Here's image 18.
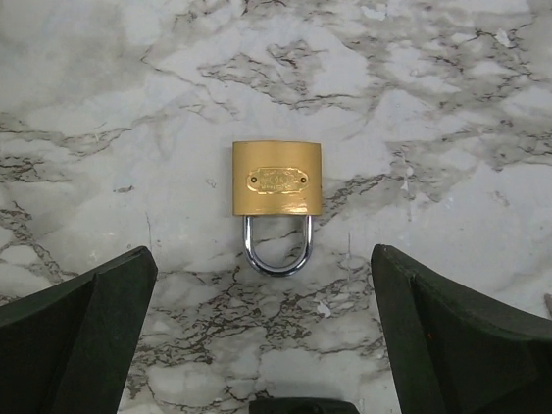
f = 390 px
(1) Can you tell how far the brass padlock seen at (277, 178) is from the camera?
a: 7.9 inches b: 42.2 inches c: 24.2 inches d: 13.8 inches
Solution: a
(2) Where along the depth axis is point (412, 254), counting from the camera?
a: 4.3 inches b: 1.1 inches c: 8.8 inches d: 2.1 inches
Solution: c
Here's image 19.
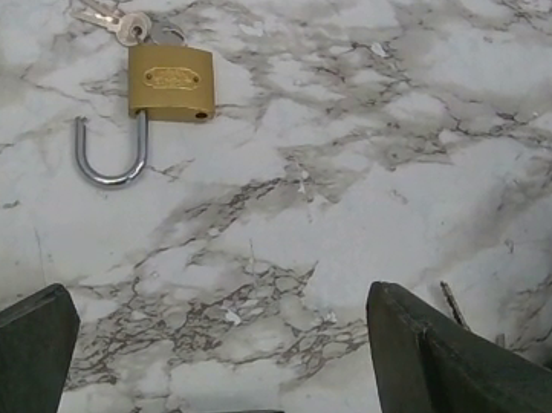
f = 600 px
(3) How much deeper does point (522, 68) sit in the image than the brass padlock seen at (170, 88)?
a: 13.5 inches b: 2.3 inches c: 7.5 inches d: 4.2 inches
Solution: d
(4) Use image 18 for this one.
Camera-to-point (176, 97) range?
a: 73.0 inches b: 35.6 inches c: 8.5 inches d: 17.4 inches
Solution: c
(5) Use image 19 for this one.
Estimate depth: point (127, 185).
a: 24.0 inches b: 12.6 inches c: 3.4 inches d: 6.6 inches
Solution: b
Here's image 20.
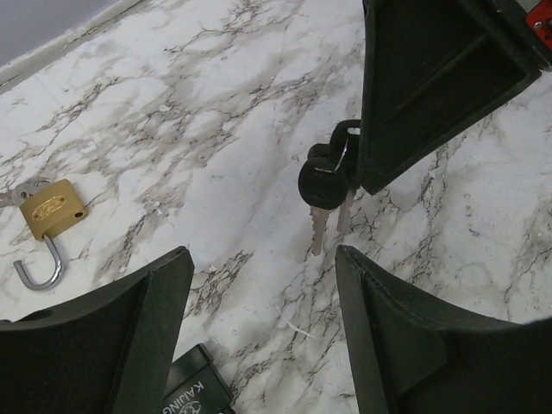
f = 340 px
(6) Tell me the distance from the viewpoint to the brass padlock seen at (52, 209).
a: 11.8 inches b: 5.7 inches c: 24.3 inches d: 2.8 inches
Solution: a
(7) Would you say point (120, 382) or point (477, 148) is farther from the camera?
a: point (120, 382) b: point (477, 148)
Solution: b
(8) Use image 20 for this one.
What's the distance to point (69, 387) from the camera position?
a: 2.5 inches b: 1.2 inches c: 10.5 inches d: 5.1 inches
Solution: a
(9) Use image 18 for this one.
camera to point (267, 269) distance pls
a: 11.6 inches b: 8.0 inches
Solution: b
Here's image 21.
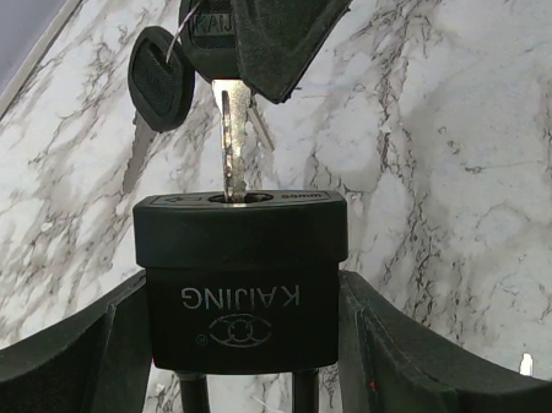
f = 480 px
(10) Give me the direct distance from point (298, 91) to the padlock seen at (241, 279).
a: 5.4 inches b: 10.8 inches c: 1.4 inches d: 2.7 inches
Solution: b
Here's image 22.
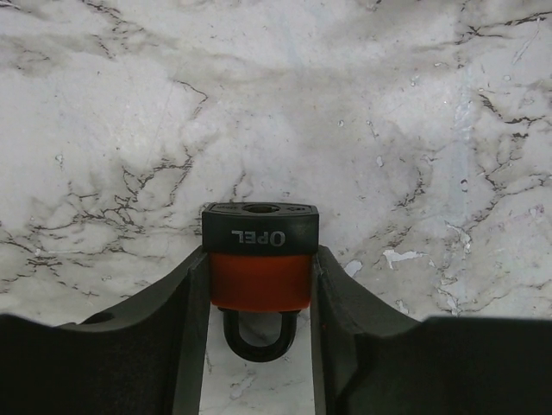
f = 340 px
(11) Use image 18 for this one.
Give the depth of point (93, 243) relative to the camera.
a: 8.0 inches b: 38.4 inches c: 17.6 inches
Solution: a
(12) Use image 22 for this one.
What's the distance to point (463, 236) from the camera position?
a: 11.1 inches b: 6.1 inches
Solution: b
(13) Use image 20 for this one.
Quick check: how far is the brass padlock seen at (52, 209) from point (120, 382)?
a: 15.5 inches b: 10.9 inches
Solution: b
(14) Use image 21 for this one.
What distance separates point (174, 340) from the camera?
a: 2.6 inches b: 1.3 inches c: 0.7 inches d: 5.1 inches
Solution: d
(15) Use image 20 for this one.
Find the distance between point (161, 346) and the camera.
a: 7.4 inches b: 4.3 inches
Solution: b
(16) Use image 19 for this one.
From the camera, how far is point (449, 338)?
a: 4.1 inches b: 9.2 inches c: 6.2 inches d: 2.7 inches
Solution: a
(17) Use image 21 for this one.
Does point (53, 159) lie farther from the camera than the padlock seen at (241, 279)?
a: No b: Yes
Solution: b
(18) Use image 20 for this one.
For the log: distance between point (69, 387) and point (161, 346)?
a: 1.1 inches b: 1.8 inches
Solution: b
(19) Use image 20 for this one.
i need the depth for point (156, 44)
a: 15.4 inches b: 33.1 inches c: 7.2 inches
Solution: a
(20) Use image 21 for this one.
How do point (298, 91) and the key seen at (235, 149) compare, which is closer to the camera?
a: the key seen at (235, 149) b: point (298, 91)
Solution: a
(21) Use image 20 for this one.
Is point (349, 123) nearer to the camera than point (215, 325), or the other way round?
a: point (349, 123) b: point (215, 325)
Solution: a
